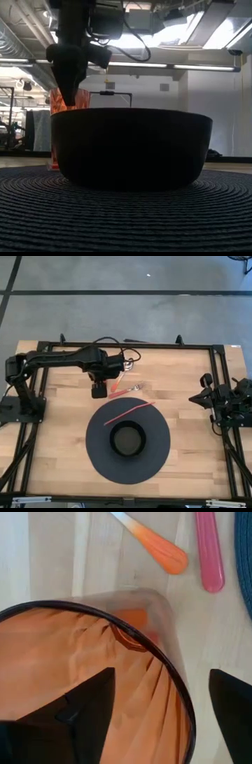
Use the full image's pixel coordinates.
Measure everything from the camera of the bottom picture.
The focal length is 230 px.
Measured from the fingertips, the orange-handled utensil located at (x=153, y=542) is 13.2 centimeters away.
